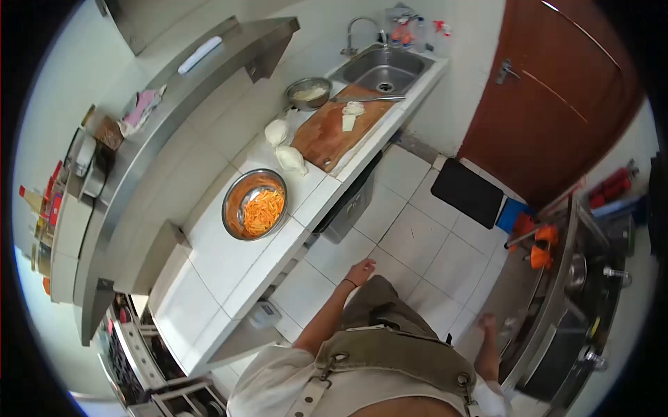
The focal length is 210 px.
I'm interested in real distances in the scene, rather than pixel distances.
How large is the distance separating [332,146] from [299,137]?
13.4 centimetres

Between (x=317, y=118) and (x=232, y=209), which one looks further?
(x=317, y=118)

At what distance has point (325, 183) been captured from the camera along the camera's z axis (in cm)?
67.4

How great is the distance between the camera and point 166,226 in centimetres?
59.4

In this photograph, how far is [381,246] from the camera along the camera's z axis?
1.439 metres

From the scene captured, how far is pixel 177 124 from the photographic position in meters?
0.297

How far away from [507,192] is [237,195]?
76.97 inches

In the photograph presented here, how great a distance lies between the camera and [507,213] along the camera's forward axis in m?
1.338

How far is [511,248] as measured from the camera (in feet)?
4.045

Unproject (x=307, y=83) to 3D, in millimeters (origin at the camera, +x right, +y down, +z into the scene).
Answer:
(-132, -527, 798)

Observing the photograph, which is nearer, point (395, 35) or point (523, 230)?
point (395, 35)

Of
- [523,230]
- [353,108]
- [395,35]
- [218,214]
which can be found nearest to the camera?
[218,214]

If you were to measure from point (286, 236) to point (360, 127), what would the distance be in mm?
446

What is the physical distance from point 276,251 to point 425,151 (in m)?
1.528

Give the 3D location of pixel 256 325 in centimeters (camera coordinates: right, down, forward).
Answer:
(-49.1, 70.9, 106.4)

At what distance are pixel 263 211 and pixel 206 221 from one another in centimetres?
20.7

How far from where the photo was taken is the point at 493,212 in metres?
1.403

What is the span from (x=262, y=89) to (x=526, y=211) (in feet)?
6.538

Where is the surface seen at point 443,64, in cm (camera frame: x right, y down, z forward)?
(53.4, -72.4, 81.2)

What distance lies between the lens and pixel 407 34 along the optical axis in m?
0.836

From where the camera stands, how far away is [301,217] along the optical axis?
0.644m

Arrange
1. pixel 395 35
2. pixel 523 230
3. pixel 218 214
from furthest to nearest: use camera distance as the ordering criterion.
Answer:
1. pixel 523 230
2. pixel 395 35
3. pixel 218 214
